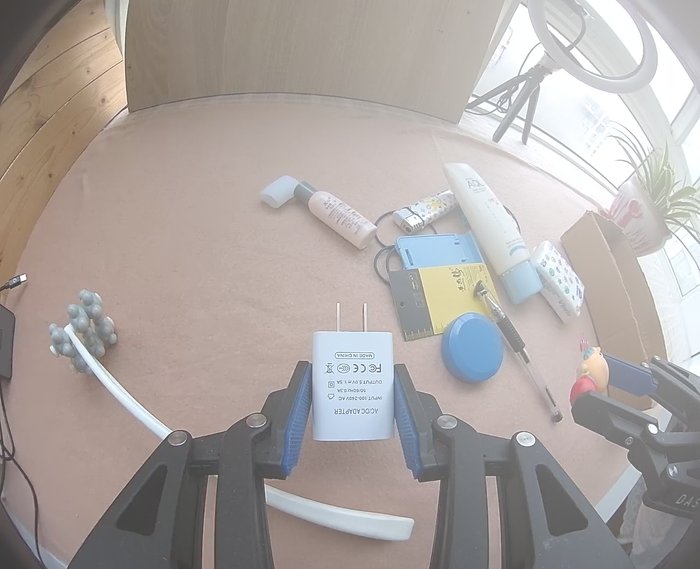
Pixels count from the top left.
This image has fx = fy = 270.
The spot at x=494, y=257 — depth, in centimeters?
Depth: 20.1 cm.
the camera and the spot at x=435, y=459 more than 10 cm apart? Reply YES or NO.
NO
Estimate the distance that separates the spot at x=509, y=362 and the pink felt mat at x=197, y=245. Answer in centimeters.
Just about 25.2 cm.
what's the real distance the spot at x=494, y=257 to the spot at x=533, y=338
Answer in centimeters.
8.2 cm
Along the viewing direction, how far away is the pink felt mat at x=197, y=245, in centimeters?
Around 17.1 cm.
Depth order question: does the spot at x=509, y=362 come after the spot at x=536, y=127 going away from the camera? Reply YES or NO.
NO
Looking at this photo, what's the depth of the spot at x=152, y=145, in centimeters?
It's 20.9 cm away.
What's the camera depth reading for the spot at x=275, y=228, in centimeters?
It's 19.0 cm away.
